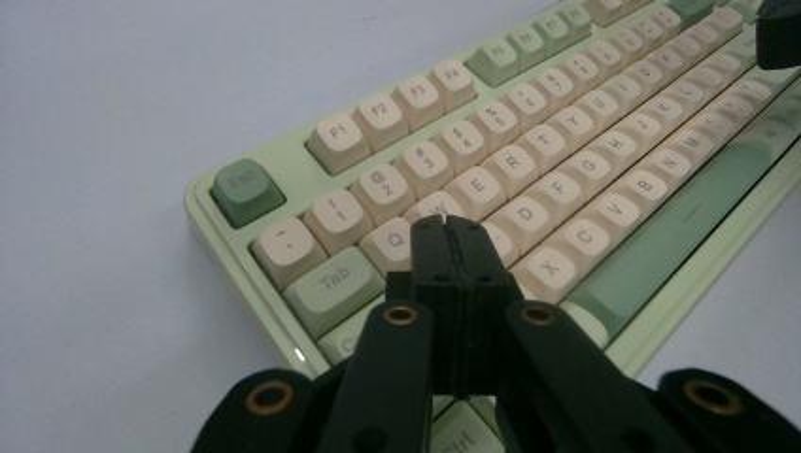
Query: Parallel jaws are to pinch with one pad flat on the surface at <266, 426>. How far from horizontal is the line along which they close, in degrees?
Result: 58
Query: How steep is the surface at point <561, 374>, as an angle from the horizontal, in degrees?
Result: 39
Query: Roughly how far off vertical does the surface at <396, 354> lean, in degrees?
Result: 56
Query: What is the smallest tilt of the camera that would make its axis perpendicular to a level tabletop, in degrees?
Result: 34
